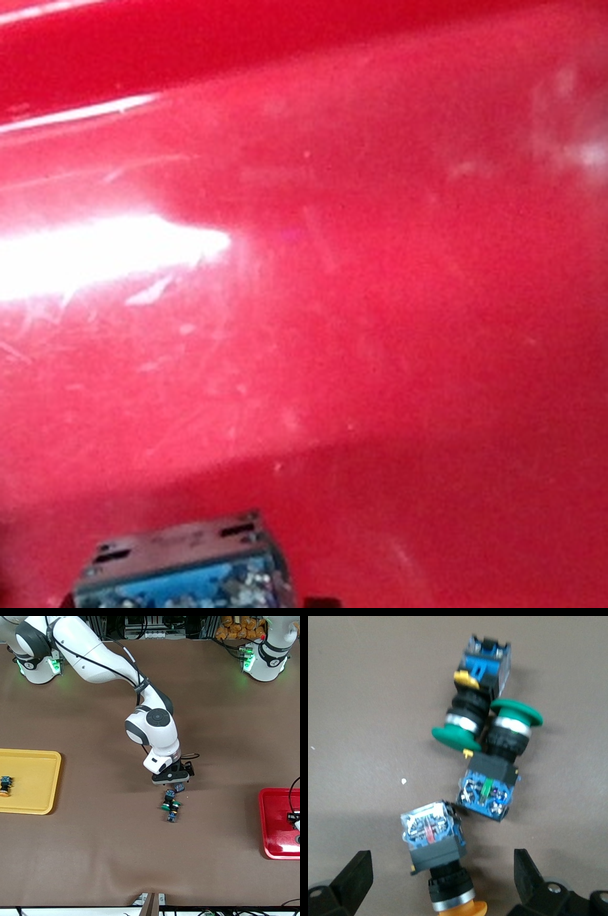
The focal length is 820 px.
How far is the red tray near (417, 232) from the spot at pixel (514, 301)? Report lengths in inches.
1.0 inches

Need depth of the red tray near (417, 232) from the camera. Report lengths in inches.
6.7 inches

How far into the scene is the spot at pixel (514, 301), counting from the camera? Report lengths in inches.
6.8 inches

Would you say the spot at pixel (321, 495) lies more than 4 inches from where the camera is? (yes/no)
yes

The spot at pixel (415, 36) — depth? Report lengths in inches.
6.5 inches

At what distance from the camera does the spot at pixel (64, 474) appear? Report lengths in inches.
7.1 inches

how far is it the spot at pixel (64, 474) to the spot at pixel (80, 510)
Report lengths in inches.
0.4 inches

